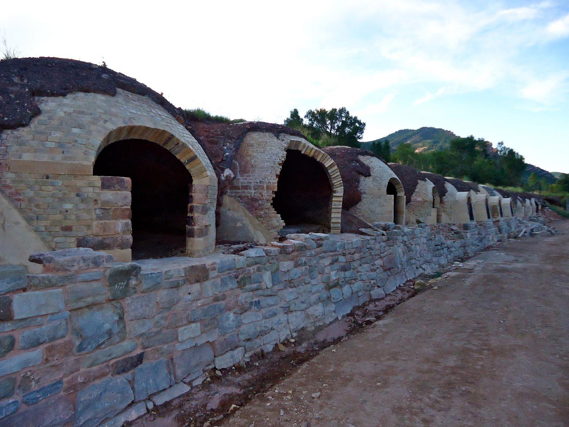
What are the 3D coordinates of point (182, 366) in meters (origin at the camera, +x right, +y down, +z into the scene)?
(-1.15, 1.72, 3.57)

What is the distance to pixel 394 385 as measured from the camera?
3609 millimetres

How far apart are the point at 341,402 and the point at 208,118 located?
7.56 meters

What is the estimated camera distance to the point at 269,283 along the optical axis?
475 centimetres

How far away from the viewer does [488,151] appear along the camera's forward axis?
4162cm

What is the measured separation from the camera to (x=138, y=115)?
4.77 metres

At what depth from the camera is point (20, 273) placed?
8.14 feet

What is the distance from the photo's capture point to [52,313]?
8.76 feet

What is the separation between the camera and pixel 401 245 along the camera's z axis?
8.59 meters

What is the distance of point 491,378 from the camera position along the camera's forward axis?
3.68m

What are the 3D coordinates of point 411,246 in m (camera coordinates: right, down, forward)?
(3.66, 0.95, 9.13)

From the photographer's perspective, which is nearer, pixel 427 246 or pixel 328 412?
pixel 328 412

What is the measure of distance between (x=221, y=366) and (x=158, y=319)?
1053 mm

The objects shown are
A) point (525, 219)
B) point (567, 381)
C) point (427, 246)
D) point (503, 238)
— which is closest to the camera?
point (567, 381)

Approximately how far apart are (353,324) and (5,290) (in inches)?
197

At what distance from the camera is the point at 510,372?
3770mm

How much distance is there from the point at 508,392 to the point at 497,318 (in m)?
2.67

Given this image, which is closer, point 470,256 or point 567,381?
point 567,381

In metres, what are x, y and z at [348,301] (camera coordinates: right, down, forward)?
(1.25, 1.74, 6.25)

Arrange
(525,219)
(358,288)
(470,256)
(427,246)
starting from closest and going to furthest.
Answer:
1. (358,288)
2. (427,246)
3. (470,256)
4. (525,219)

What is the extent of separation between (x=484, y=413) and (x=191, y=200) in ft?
15.4

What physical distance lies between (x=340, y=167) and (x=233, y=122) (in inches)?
164

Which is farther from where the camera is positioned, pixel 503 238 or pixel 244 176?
pixel 503 238
